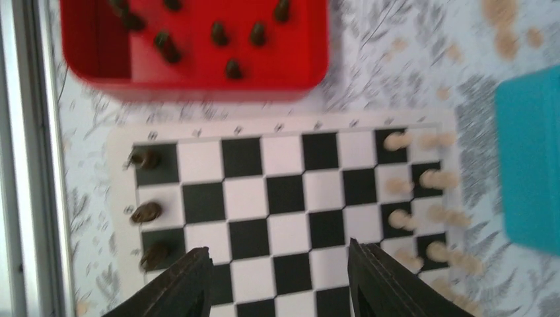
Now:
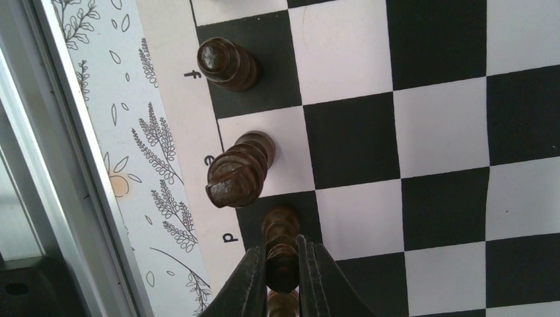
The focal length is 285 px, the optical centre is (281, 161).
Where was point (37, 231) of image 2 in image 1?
out of view
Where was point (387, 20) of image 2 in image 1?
[228, 232]
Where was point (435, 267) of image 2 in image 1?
out of view
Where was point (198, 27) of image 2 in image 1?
[141, 231]
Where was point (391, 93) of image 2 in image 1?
[230, 263]
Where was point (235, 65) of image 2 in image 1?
[154, 266]
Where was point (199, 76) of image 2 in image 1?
[138, 253]
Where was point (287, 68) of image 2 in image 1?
[182, 251]
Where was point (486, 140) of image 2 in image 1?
[274, 285]
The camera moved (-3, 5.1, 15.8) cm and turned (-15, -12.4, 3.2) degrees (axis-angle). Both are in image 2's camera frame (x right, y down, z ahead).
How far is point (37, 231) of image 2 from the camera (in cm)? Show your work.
Match in image 1: out of view, so can't triangulate
Depth ≈ 13.5 cm
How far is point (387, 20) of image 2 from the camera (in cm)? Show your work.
Match in image 1: (228, 232)
Lens distortion: small
With the camera's turn undone = (228, 232) rotated by (15, 12.4, -3.2) degrees = (293, 156)
Shift in y = 156 - 20 = 136 px
Pixels from centre = 156 - 161 = -5 px
Depth = (focal length * move down - pixels from centre * move ahead) / shift = (285 * 5.1 - (-5) * 15.8) / 136 = (1453.5 - (-79)) / 136 = 1532.5 / 136 = 11.3 cm
